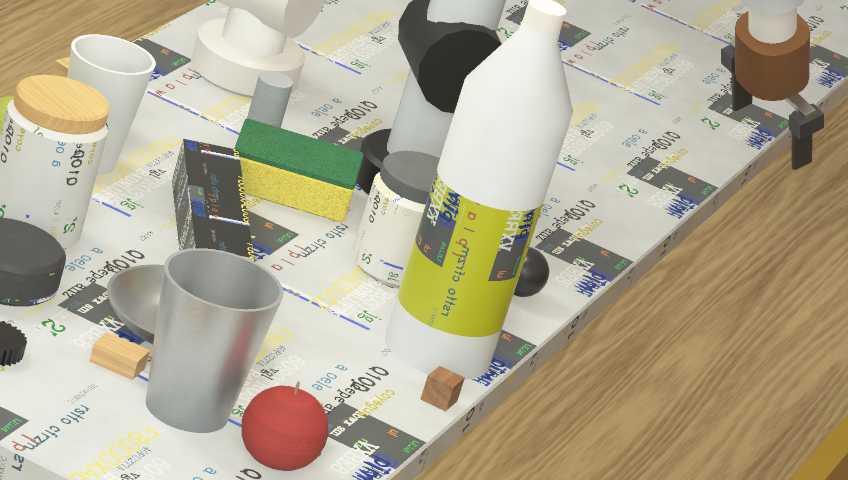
At what distance from the camera does the spot at (x=191, y=71) appear? Round it. Tell me briefly.
=> 3.1 metres, roughly.
What distance separates the block at (x=119, y=355) from the camera? Round it. Tell me briefly.
=> The camera is 2.6 metres from the block at (x=119, y=355).
Estimate the distance from the camera to the sponge at (x=297, y=170). Round it. Tell me briefly.
=> The sponge at (x=297, y=170) sits about 2.9 metres away.
How far from the camera would you say the spot at (x=504, y=25) is? Round it. Tell me briefly.
=> Its depth is about 3.4 metres.
For this image, is the spot at (x=381, y=133) less than 5 metres away from the camera? Reply YES or NO.
=> YES
Give me the range from the camera to the bottle at (x=484, y=202). Round it. Tell me briefly.
=> 2.7 metres.
What is the distance between the camera and the box at (x=211, y=199)? Round it. Tell me briefly.
=> Approximately 2.8 metres.
I'd like to know the distance between the block at (x=119, y=355) and the bottle at (x=484, y=202). Round it. Tell me briefly.
=> Around 0.3 metres, point to point.
